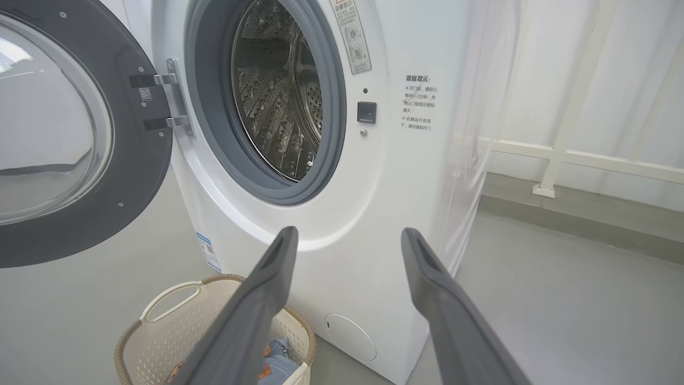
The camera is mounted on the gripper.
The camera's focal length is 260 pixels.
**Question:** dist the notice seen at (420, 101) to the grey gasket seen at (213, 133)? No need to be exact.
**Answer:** Around 404 mm.

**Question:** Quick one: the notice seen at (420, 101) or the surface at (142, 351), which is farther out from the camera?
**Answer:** It's the surface at (142, 351).

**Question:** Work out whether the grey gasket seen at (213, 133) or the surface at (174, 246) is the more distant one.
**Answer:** Farther: the surface at (174, 246)

